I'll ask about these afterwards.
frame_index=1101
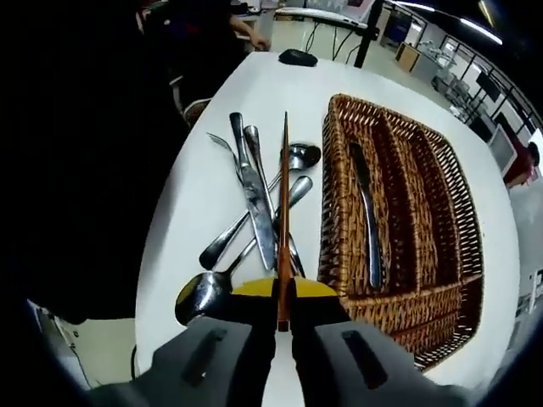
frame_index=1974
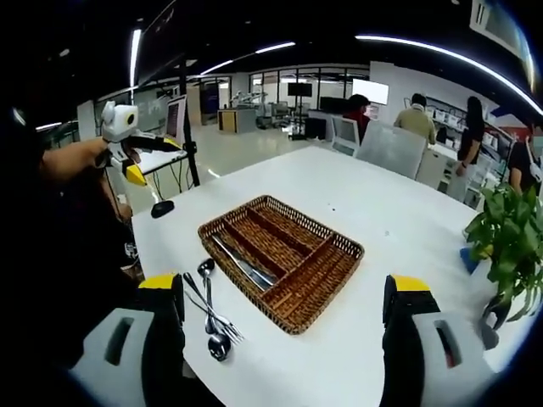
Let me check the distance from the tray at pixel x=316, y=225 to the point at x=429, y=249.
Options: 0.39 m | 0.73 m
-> 0.39 m
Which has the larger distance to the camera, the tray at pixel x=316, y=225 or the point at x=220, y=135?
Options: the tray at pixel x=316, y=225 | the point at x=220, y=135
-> the point at x=220, y=135
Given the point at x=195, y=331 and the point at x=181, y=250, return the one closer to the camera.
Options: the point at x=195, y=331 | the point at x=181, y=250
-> the point at x=195, y=331
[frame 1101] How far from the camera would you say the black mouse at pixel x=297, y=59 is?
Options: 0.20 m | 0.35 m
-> 0.35 m
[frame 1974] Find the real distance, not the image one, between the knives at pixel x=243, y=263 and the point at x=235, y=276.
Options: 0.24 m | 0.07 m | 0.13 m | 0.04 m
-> 0.07 m
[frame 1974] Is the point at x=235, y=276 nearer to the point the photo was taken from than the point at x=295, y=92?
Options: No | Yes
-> Yes
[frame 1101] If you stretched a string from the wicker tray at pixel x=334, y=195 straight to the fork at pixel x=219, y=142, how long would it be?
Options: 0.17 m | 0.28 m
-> 0.17 m
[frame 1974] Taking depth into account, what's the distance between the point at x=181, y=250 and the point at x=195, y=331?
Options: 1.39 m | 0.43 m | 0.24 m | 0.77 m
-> 0.24 m
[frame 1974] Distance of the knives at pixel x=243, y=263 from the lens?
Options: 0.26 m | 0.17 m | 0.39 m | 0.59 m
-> 0.39 m
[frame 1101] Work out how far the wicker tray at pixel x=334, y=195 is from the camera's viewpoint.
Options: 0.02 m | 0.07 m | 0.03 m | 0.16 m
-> 0.16 m
